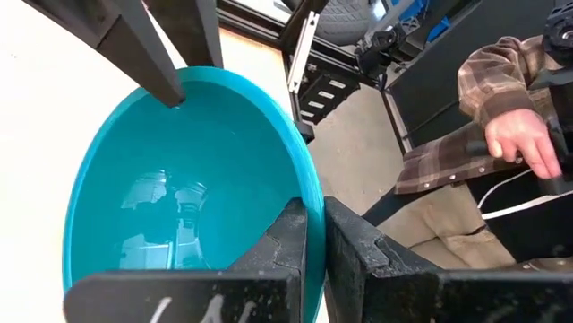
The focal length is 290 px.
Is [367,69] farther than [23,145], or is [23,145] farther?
[367,69]

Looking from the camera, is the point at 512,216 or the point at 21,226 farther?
the point at 512,216

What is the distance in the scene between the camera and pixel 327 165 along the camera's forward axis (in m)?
1.700

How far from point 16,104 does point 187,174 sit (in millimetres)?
287

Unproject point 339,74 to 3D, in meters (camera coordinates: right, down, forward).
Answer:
(0.123, -0.218, 0.701)

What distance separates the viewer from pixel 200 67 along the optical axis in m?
0.125

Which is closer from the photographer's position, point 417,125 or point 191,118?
point 191,118

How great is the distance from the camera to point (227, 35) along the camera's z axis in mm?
549

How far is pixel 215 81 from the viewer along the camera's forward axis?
0.388 ft

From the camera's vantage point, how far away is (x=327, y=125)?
1887mm

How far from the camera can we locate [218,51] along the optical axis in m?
0.136

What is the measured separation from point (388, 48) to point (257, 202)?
64.1cm

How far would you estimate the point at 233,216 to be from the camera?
152 mm

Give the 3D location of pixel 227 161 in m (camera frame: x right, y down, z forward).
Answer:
(-0.032, -0.002, 0.150)

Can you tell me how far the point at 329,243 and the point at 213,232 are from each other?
88 millimetres

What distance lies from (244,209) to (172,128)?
0.056 m

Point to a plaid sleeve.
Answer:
[484, 107]

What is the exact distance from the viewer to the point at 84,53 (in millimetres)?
377
